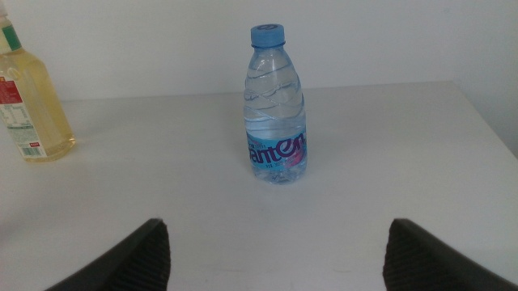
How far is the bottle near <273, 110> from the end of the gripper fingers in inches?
9.7
